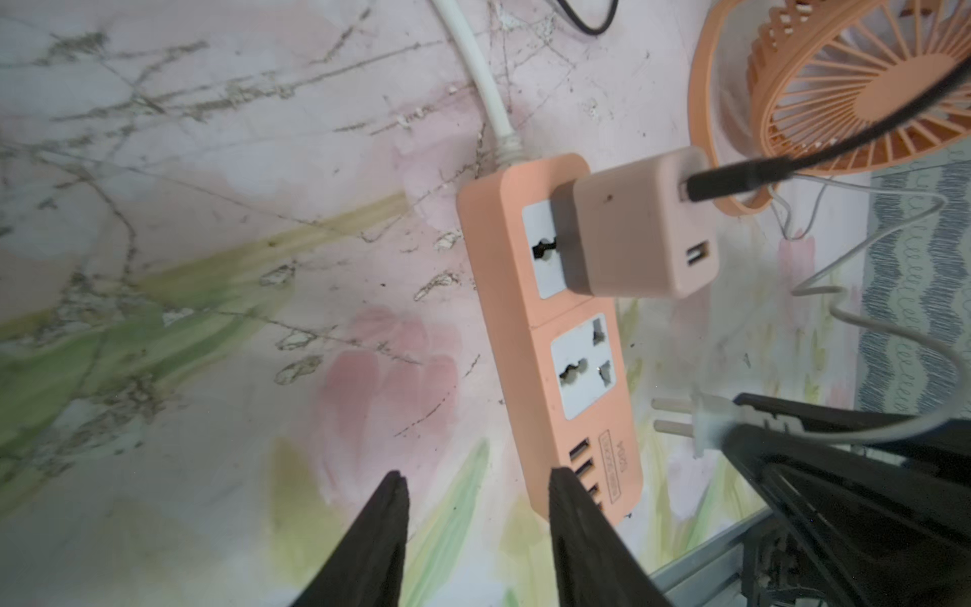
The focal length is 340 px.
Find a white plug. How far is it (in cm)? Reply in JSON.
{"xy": [716, 414], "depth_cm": 13.9}
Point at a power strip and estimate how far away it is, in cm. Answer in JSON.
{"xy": [554, 336], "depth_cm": 13.5}
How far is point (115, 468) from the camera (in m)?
0.094
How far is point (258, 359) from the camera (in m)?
0.110
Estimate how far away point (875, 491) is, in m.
0.110
